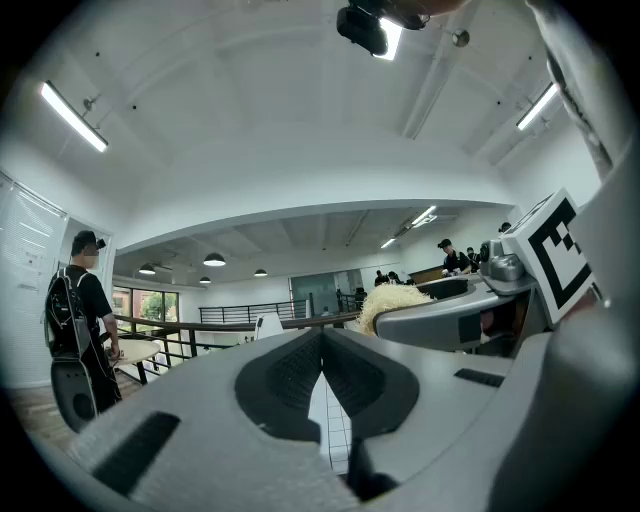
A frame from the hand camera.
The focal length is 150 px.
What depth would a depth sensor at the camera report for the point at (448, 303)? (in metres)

0.08

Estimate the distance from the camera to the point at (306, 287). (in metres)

6.22

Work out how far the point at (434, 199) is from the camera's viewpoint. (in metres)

1.67

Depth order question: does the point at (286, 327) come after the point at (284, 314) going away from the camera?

no

